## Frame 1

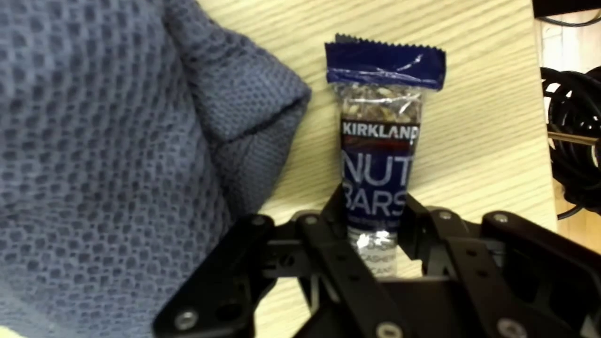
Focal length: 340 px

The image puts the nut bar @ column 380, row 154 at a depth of 14 cm.
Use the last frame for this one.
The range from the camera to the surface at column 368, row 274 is 9 cm.
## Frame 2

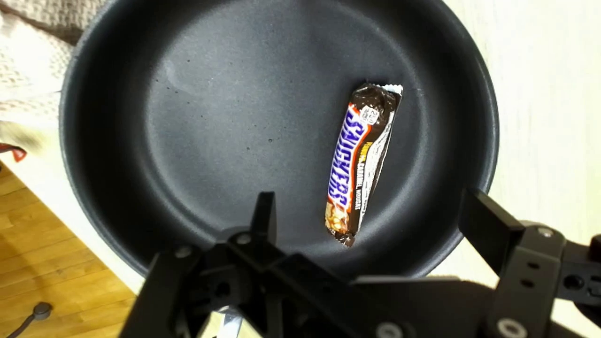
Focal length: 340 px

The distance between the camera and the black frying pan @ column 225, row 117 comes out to 27 cm.
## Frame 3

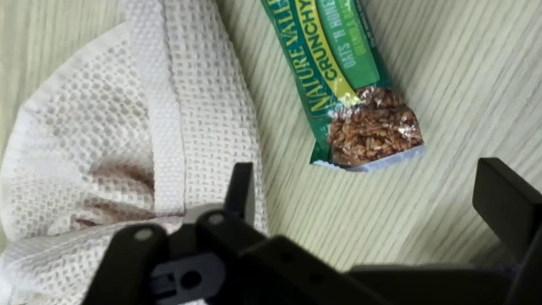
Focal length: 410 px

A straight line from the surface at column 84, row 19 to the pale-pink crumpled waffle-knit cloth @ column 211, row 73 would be 7 cm long.
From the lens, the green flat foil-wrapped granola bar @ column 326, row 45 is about 17 cm away.
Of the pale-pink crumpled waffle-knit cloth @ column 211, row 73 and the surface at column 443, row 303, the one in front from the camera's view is the surface at column 443, row 303.
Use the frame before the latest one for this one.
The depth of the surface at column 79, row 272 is 139 cm.
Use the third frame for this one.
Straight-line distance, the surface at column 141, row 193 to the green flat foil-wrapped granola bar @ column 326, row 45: 13 cm.
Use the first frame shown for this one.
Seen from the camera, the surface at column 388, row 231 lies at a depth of 14 cm.
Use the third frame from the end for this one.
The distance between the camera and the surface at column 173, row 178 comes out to 13 cm.
